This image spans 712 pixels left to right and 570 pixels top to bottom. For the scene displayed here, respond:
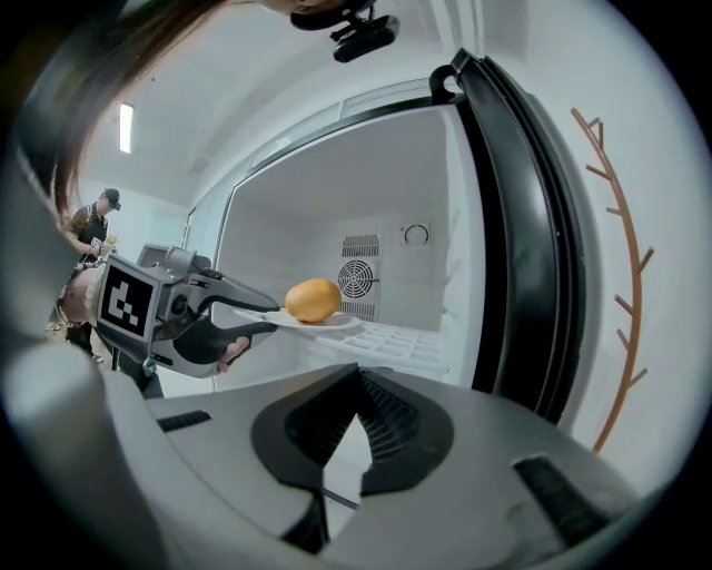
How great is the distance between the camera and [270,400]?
0.059 meters

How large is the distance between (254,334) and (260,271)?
0.190 meters

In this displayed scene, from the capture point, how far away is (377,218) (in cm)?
33.9

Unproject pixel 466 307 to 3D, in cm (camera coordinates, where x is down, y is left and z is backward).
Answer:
(1.6, -6.9, -9.4)

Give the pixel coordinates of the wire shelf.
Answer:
(389, 345)

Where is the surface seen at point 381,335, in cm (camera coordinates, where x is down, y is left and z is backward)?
(7.2, -3.3, -22.2)

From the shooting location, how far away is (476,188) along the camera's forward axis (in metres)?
0.089

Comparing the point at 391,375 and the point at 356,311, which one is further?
the point at 356,311

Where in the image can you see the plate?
(333, 324)

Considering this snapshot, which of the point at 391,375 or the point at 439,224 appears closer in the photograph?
the point at 391,375

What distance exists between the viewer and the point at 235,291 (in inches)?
6.09

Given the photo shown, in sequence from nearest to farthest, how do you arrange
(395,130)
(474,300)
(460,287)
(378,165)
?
(474,300) < (460,287) < (395,130) < (378,165)

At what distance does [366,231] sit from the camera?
0.351 m

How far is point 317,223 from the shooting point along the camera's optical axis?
1.303 feet

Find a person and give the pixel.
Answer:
[96,222]

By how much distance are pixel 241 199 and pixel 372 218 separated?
0.267 m

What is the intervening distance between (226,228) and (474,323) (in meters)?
0.374

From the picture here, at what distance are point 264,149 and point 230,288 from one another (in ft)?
5.983

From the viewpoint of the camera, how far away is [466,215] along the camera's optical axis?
96 millimetres

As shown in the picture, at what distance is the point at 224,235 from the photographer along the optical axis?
0.831 feet
